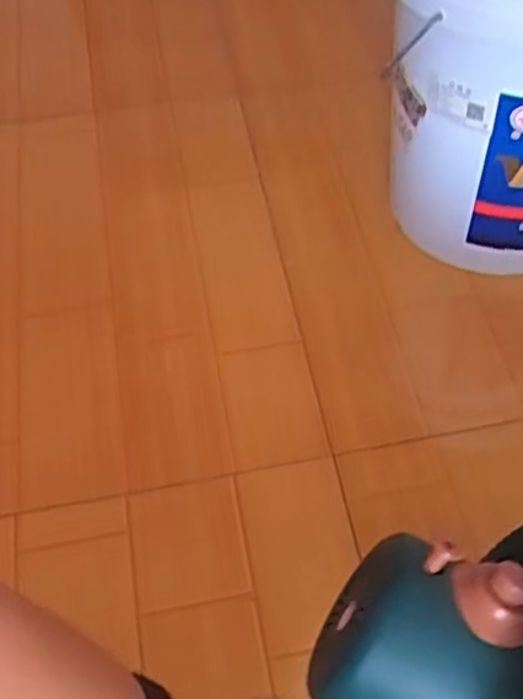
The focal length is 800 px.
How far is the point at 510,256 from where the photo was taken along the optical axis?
0.88m

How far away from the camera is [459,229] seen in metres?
0.86

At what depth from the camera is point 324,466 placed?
746 millimetres

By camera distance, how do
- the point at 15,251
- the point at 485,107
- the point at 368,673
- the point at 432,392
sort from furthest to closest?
the point at 15,251 > the point at 432,392 > the point at 485,107 > the point at 368,673

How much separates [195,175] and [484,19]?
0.70 metres

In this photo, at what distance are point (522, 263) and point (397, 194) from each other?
0.16m

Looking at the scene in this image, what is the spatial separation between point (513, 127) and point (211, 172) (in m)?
0.65

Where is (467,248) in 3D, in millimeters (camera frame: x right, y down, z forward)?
(225, -110, 875)

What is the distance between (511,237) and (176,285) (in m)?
0.36

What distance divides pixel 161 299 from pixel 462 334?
0.36m

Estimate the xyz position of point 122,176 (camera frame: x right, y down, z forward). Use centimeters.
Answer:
(-20.8, -26.0, 125.3)

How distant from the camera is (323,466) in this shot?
0.75 metres

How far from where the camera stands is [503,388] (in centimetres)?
97.9

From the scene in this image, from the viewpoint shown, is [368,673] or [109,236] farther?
[109,236]

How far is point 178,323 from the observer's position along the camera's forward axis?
0.86m

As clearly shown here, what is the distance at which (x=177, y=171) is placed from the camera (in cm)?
130.3

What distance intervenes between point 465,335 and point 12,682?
726 millimetres

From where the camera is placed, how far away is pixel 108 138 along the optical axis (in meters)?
1.16

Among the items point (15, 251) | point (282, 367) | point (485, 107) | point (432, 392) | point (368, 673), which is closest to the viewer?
point (368, 673)

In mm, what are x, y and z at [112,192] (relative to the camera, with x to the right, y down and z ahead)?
(-224, -237, 1258)

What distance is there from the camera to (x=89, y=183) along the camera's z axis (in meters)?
1.15

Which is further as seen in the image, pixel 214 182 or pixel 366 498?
pixel 214 182
